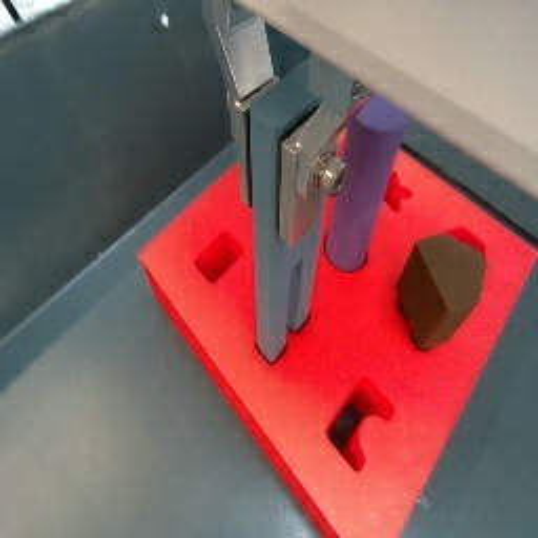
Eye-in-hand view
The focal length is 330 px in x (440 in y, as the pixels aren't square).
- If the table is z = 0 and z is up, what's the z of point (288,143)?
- ~184mm
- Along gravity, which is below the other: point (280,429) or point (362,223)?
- point (280,429)
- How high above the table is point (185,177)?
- ~0mm
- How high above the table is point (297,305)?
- ~71mm
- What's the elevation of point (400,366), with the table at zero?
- ~50mm
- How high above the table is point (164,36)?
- ~103mm
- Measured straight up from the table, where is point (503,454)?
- ~0mm
